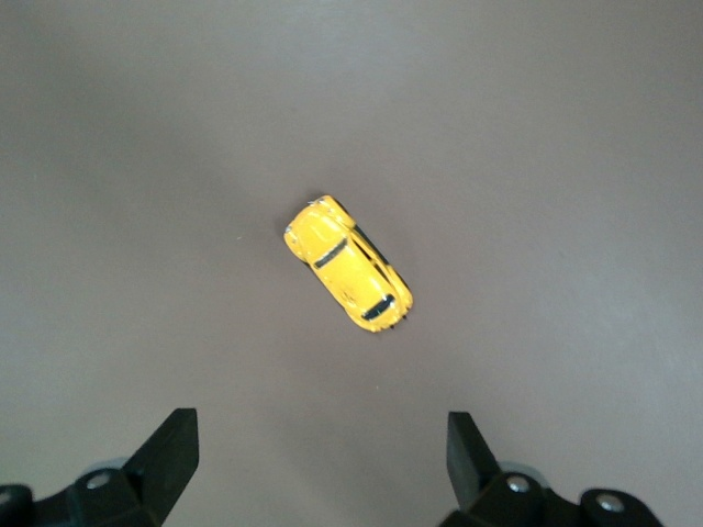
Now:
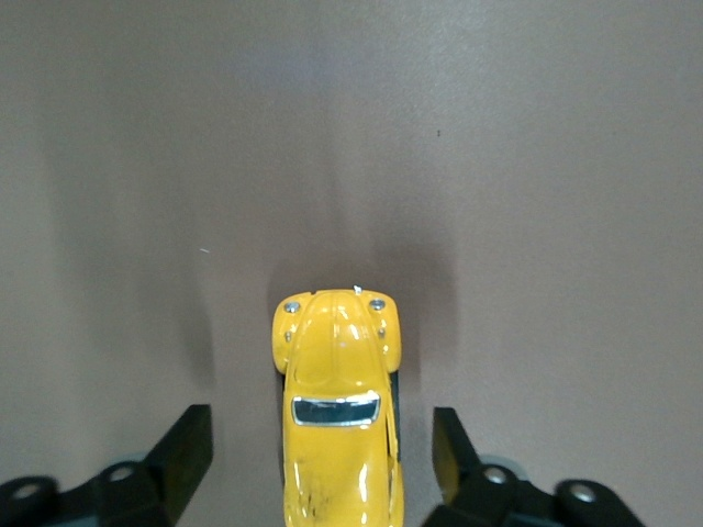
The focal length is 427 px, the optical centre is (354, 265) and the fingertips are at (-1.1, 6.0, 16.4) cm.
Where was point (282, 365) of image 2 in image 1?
[300, 255]
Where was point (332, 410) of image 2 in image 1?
[330, 255]
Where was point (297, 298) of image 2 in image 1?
[289, 225]
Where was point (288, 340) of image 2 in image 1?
[295, 243]
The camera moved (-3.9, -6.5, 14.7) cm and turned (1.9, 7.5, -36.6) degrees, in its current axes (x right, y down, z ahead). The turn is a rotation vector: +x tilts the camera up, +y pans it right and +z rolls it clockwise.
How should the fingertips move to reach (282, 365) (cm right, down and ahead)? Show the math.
Same point in image 1: (300, 255)
Lens distortion: small
Corrected for the turn = (300, 255) rotated by (-1.9, -7.5, 36.6) degrees = (259, 220)
Parallax in y = 220 − 365 = -145 px
Pixels from centre = 220 − 265 = -45 px
Depth = (focal length × move down − pixels from centre × move ahead) ÷ parallax = (427 × (-6.5) − (-45) × 14.7) ÷ (-145) = (-2775.5 − (-661.5)) ÷ (-145) = -2114 ÷ (-145) = 14.6 cm
Right of the camera = (x − centre x) × depth ÷ focal length = (282 − 354) × 14.6 ÷ 427 = -2.5 cm
Down from the camera = (y − centre y) × depth ÷ focal length = (365 − 265) × 14.6 ÷ 427 = 3.4 cm
From the fingertips = (right, down, depth) − fingertips = (-2.5, 3.4, 14.6) − (-1.1, 6.0, 16.4) = (-1.4, -2.6, -1.8) cm
If I closed now, would that point be between the fingertips? no
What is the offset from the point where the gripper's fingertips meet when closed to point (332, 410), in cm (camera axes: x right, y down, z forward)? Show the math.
Same point in image 1: (330, 255)
Lens distortion: small
Corrected for the turn = (330, 255) rotated by (-1.9, -7.5, 36.6) degrees = (284, 238)
Parallax in y = 238 − 410 = -172 px
Pixels from centre = 238 − 265 = -27 px
Depth = (focal length × move down − pixels from centre × move ahead) ÷ parallax = (427 × (-6.5) − (-27) × 14.7) ÷ (-172) = (-2775.5 − (-396.9)) ÷ (-172) = -2378.6 ÷ (-172) = 13.8 cm
Right of the camera = (x − centre x) × depth ÷ focal length = (332 − 354) × 13.8 ÷ 427 = -0.7 cm
Down from the camera = (y − centre y) × depth ÷ focal length = (410 − 265) × 13.8 ÷ 427 = 4.7 cm
From the fingertips = (right, down, depth) − fingertips = (-0.7, 4.7, 13.8) − (-1.1, 6.0, 16.4) = (0.4, -1.3, -2.6) cm
If I closed now, would that point be between the fingertips? maybe
